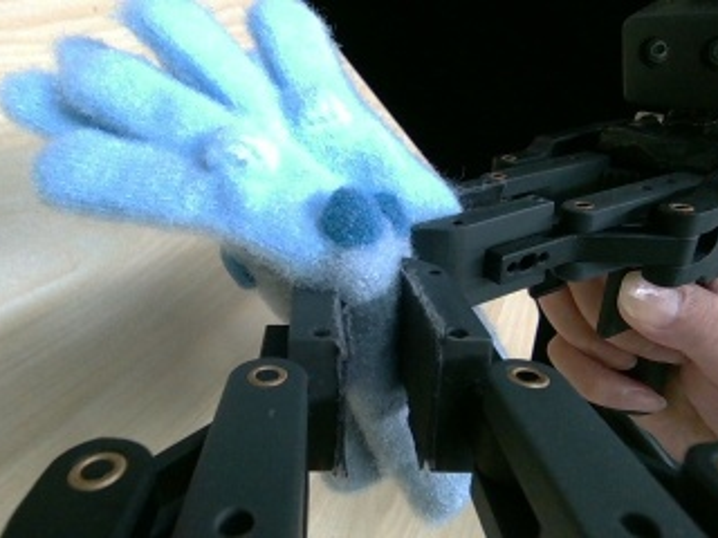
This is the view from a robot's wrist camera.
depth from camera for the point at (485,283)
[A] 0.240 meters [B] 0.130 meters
B
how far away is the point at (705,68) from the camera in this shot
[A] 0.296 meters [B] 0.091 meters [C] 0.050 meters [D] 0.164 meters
D
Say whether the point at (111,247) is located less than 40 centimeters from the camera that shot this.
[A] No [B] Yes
B
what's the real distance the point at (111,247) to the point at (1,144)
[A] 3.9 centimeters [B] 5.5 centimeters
B
